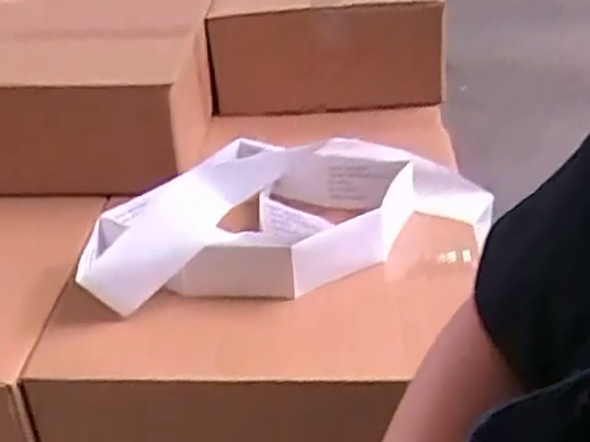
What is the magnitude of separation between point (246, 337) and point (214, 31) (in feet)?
1.386

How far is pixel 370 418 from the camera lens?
31.77 inches

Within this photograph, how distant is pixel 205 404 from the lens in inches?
32.08

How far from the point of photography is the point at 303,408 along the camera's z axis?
80.4 cm

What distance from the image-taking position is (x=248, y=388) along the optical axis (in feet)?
2.636

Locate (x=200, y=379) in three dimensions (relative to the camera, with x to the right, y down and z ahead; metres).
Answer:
(-0.095, 0.159, 0.801)

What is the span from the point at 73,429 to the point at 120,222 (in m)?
0.239

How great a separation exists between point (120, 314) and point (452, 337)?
537 millimetres

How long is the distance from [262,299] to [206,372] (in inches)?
5.07

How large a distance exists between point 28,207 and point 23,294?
140 mm

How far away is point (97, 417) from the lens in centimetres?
83.2

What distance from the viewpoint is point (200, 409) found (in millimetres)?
821

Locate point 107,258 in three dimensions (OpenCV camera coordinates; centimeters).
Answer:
(-19.6, 3.9, 83.5)

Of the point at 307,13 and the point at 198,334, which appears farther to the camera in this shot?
the point at 307,13

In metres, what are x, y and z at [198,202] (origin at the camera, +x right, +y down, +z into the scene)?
(-0.113, -0.022, 0.940)

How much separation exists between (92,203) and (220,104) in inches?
9.97

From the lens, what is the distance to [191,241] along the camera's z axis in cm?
89.1

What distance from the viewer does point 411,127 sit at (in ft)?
4.361

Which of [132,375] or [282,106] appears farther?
[282,106]

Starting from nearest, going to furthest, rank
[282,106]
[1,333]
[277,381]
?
[277,381]
[1,333]
[282,106]

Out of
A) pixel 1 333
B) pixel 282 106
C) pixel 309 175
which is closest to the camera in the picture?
pixel 309 175

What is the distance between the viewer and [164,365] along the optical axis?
815 mm

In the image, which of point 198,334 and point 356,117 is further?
point 356,117
